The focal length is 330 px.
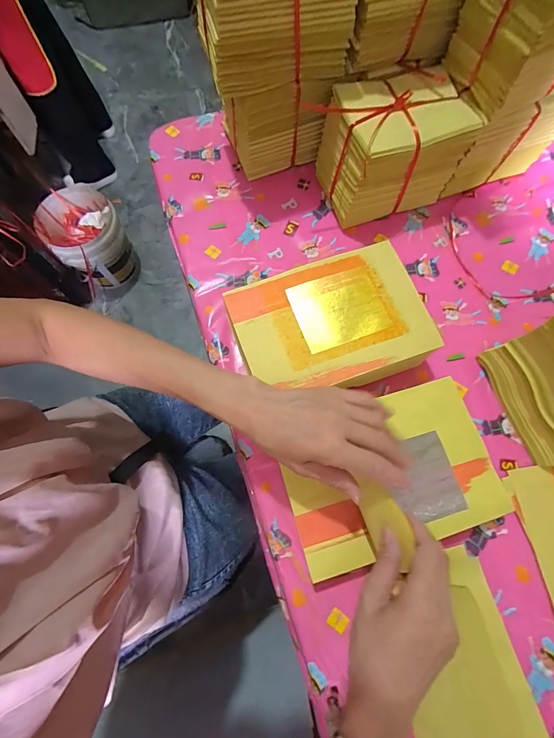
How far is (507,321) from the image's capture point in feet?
1.57

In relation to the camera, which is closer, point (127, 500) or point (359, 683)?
point (359, 683)

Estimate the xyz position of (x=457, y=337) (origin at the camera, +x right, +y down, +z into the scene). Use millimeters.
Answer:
(255, -45, 467)

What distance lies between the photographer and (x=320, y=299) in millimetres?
405

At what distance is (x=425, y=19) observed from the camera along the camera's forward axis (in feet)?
1.27

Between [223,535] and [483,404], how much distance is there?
0.42m

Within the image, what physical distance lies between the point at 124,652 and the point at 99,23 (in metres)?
2.61

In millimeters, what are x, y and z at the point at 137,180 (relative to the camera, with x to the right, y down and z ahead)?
(-605, -822, 1432)

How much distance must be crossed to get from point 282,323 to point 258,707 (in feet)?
2.35

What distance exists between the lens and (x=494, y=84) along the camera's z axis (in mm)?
390

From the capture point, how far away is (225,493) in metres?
0.55

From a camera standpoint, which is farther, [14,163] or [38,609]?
[14,163]

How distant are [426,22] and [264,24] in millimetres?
201

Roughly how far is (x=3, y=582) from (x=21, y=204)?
1.79 metres

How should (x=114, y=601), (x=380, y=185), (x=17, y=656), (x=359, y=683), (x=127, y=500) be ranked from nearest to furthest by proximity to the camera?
(x=17, y=656) < (x=359, y=683) < (x=114, y=601) < (x=127, y=500) < (x=380, y=185)

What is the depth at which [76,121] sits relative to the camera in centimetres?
143.2

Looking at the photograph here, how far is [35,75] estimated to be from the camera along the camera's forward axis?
1.02 meters

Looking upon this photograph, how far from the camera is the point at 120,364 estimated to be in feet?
1.05

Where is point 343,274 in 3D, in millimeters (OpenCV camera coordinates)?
(85, -119, 417)

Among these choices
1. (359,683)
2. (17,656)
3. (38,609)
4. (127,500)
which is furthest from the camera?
(127,500)

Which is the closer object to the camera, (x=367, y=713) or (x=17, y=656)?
(x=17, y=656)

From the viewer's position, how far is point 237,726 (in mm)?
595

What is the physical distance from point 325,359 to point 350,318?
6.4cm
